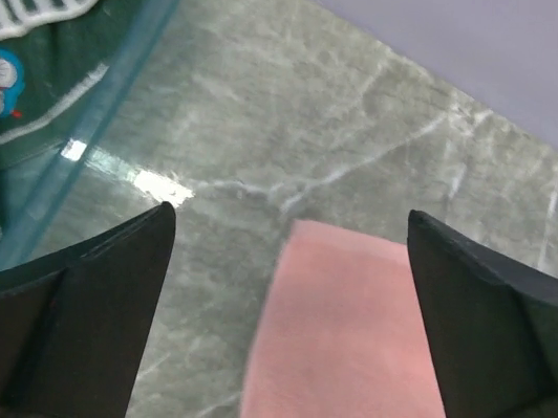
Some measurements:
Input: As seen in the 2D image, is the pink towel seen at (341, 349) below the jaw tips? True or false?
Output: true
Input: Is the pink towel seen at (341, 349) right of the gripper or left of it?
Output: right
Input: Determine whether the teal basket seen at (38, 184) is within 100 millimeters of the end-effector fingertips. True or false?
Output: false
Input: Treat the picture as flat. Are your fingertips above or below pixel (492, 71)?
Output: below
